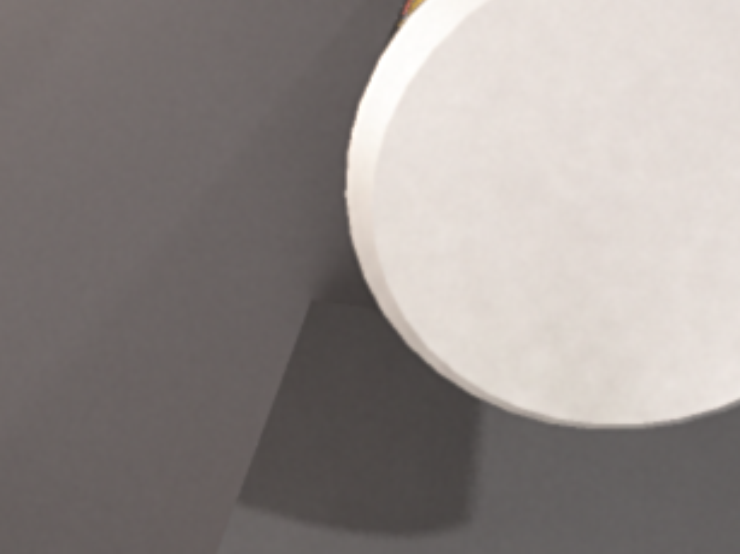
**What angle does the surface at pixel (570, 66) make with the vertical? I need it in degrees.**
90°.

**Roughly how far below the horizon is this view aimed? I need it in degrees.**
60°.

